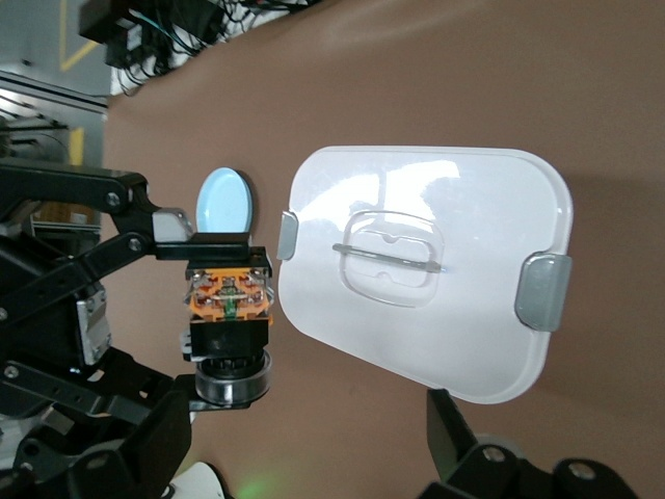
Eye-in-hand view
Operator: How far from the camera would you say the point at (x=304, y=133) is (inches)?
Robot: 28.2 inches
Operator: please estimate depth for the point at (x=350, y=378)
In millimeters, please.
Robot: 640 millimeters
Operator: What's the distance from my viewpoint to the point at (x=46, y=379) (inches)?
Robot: 7.0 inches
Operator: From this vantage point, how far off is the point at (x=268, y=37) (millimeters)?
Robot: 788 millimeters
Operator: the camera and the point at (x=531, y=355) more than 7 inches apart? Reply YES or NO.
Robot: YES
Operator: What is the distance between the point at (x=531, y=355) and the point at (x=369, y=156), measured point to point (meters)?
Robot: 0.255 meters
